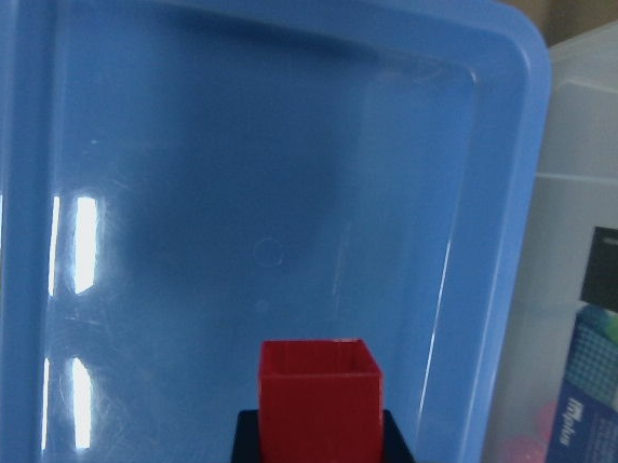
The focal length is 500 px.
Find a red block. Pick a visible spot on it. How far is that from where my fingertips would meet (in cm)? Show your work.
Where the fingertips would meet: pixel (314, 440), depth ≈ 16.0 cm
Red block: pixel (318, 414), depth ≈ 12.9 cm
Ahead = object depth − fingertip depth = 12.9 − 16.0 = -3.1 cm
Right of the fingertips ≈ -0.1 cm
Down from the fingertips ≈ -1.8 cm
Total distance = √(ahead² + right² + down²) = √((-3.1)² + (-0.1)² + (-1.8)²) = 3.6 cm
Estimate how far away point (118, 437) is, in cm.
25.9
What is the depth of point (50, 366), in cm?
24.3
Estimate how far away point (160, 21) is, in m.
0.23
